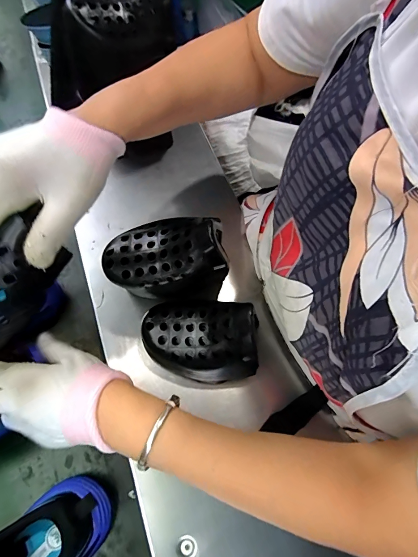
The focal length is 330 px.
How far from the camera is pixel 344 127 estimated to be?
204 mm

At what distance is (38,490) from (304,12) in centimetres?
50.1

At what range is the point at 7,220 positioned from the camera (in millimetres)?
238

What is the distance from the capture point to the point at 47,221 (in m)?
0.238

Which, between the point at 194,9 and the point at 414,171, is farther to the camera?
the point at 194,9

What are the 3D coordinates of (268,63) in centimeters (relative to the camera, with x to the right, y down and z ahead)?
(5.8, -21.2, 32.6)

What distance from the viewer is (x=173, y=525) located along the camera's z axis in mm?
325

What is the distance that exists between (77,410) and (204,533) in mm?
187

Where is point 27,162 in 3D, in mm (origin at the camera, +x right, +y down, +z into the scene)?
(-123, -78, 224)

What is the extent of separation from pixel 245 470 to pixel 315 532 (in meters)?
0.060

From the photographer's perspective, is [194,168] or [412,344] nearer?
[412,344]

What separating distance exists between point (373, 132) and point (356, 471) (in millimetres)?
221

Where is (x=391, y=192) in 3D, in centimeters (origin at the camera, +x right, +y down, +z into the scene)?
(10.4, -4.9, 18.8)

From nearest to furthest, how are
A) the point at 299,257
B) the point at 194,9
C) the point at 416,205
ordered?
the point at 416,205 < the point at 299,257 < the point at 194,9

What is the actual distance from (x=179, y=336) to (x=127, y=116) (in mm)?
213

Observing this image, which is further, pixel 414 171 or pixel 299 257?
pixel 299 257

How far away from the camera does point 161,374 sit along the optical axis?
0.386 meters

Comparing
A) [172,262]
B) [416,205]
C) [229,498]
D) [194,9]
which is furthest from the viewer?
[194,9]

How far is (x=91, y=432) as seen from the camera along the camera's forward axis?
26.4cm

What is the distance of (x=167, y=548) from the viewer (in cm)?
31.7

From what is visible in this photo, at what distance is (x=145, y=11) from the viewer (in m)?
0.369

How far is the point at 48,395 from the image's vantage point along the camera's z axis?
0.260m

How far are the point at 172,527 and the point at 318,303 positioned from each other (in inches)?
10.36
